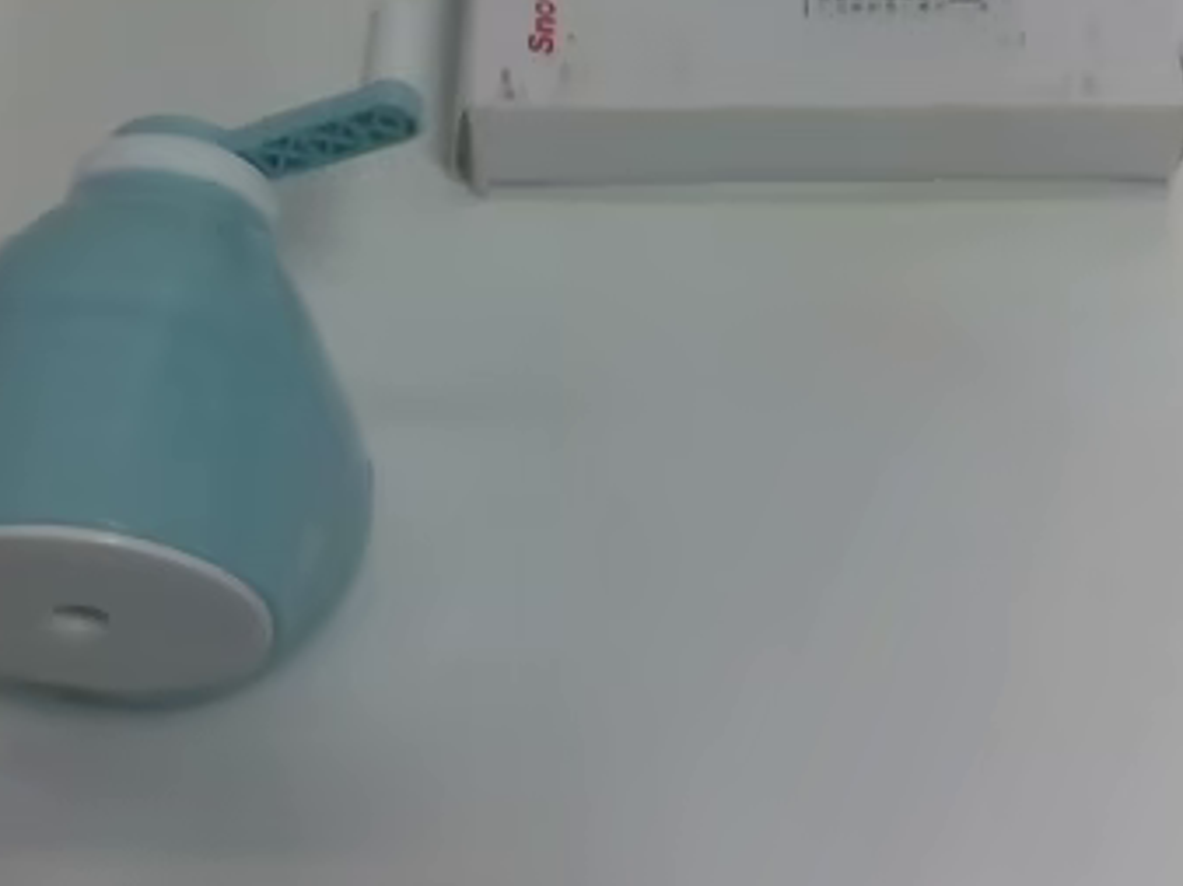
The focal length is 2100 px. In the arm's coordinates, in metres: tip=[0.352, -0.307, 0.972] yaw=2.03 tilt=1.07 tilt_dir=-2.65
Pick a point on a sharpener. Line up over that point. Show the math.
Sharpener: at (134, 443)
Spot straight below the gripper: below the picture
Offset right in the picture: about -0.099 m
Offset up in the picture: about 0.118 m
Picture right, in the arm's axes = (cos(yaw), sin(yaw)) = (cos(2.03), sin(2.03)) = (-0.443, 0.896)
Picture up, in the arm's axes = (-sin(yaw), cos(yaw)) = (-0.896, -0.443)
Move = offset right * picture right + offset up * picture up = -0.099 * (-0.443, 0.896) + 0.118 * (-0.896, -0.443) = (-0.062, -0.141) m
Goal = tip + move = (0.352, -0.307) + (-0.062, -0.141) = (0.290, -0.448) m
Length of the move = sqrt((-0.062)^2 + (-0.141)^2) = 0.154 m
Lined up before moving (within 0.02 m)? 0.154 >= 0.02, so no
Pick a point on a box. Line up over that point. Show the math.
Box: at (834, 8)
Spot straight below the gripper: below the picture
Offset right in the picture: about 0.010 m
Offset up in the picture: about 0.258 m
Picture right, in the arm's axes = (cos(yaw), sin(yaw)) = (cos(2.03), sin(2.03)) = (-0.443, 0.896)
Picture up, in the arm's axes = (-sin(yaw), cos(yaw)) = (-0.896, -0.443)
Move = offset right * picture right + offset up * picture up = 0.010 * (-0.443, 0.896) + 0.258 * (-0.896, -0.443) = (-0.236, -0.105) m
Goal = tip + move = (0.352, -0.307) + (-0.236, -0.105) = (0.116, -0.412) m
Length of the move = sqrt((-0.236)^2 + (-0.105)^2) = 0.258 m
Lined up before moving (within 0.02 m)? 0.258 >= 0.02, so no
